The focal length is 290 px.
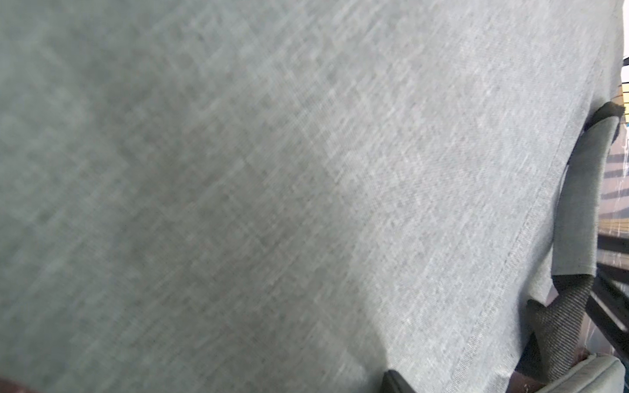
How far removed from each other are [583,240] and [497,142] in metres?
0.118

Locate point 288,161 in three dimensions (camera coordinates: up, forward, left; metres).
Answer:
(0.007, 0.063, 0.006)

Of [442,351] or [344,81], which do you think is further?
[442,351]

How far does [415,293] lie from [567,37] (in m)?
0.136

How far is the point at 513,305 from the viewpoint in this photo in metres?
0.159

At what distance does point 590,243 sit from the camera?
18.3cm

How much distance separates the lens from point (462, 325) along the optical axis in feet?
0.412

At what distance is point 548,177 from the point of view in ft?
0.558

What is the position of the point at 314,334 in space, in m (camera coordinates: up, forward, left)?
(-0.035, 0.077, 0.000)

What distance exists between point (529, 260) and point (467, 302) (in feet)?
0.217

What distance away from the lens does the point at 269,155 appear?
60 millimetres

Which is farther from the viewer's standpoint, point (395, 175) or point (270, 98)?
point (395, 175)

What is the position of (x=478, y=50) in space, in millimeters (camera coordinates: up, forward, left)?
(41, 97, -49)

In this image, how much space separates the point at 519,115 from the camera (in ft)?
0.420

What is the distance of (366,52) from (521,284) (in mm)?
154

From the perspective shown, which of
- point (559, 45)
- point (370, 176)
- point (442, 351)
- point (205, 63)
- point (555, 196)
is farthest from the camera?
point (555, 196)

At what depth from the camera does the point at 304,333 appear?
7.5 centimetres

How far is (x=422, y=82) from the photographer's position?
3.22 inches

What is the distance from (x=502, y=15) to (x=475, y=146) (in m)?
0.039

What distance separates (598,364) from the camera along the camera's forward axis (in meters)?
0.384

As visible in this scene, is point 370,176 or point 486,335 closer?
point 370,176

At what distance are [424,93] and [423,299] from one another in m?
0.062

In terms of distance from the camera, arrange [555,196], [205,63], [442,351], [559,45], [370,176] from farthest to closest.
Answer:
[555,196]
[559,45]
[442,351]
[370,176]
[205,63]
